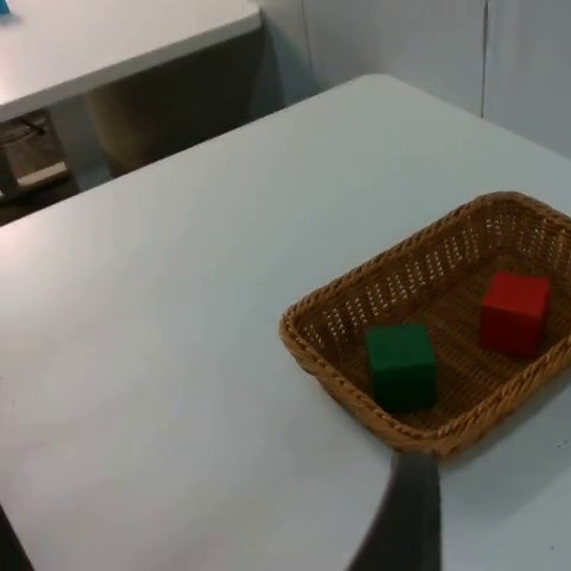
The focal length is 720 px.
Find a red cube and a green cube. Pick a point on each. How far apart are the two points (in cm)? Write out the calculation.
Red cube: at (514, 306), depth ≈ 59.6 cm
Green cube: at (400, 351), depth ≈ 56.2 cm
Difference in the image plane ≈ 10.1 cm
Depth difference = 59.6 - 56.2 = 3.4 cm
Straight-line distance = √(difference in the image plane² + depth difference²) = √(10.1² + 3.4²) = 10.7 cm
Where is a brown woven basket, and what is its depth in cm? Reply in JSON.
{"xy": [430, 280], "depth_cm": 68.5}
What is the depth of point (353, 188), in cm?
85.0
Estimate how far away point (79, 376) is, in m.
0.651
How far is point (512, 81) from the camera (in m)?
0.883
